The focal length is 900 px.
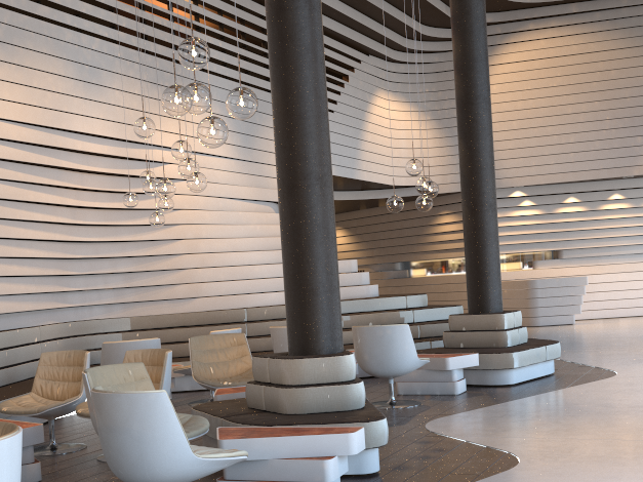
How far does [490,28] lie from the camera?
17770 millimetres

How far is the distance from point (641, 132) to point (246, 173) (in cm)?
847

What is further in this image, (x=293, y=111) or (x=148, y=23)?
(x=148, y=23)

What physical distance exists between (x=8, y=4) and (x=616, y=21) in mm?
12330

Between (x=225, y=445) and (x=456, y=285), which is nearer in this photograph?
(x=225, y=445)

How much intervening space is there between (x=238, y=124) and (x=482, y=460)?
754 cm

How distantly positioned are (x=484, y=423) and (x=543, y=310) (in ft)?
35.9

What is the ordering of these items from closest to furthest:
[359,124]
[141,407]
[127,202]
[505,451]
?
[141,407]
[505,451]
[127,202]
[359,124]

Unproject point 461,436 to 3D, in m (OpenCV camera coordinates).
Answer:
(1.02, 1.42, 6.54)

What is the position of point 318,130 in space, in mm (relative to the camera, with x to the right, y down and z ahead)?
(-25, -717, 6031)

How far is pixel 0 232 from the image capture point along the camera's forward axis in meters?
8.39

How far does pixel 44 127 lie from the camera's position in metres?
8.92

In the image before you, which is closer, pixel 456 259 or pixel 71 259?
pixel 71 259

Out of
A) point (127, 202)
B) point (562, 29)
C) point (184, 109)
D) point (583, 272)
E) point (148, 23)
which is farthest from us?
point (583, 272)

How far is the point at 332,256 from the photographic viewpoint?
19.8ft

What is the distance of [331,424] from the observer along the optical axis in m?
5.34

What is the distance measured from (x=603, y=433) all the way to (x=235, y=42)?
26.5ft

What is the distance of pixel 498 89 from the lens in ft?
58.6

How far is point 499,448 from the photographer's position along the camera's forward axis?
6020 mm

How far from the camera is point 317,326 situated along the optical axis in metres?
5.94

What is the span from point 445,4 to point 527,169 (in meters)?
3.46

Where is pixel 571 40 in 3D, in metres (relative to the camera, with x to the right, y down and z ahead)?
(4.62, -3.69, 17.59)

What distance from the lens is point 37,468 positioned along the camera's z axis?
5.74 meters
